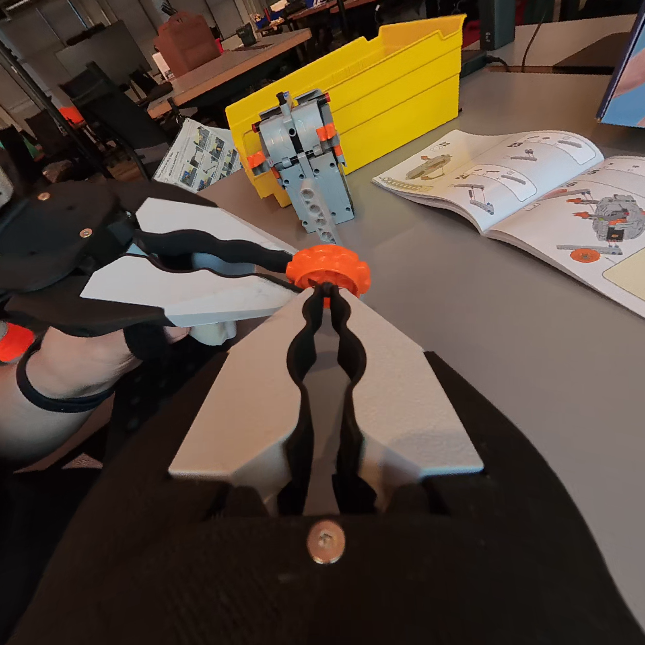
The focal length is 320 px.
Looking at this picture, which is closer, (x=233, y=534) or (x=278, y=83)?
(x=233, y=534)

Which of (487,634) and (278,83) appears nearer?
(487,634)

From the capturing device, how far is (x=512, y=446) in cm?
6.8

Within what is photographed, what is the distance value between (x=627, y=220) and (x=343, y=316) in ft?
0.728

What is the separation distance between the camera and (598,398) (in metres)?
0.153

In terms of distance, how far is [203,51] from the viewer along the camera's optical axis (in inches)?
85.01

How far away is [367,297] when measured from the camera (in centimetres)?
26.0

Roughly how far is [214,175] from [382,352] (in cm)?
160.0

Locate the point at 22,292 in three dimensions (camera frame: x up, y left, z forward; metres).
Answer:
(0.014, 0.134, 0.150)

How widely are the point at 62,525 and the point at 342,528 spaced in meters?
0.260

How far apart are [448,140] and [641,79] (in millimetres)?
177

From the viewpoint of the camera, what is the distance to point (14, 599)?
0.177m

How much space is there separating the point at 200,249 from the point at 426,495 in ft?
0.524

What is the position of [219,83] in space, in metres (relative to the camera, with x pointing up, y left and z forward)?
(0.988, 0.422, 1.335)

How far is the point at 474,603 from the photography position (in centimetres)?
4.4

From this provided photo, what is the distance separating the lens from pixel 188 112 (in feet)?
5.880

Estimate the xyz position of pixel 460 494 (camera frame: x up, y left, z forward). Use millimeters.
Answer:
(-32, -26, 60)

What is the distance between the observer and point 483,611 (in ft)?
0.142

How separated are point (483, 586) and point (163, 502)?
0.177ft

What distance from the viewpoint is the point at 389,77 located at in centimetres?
35.9
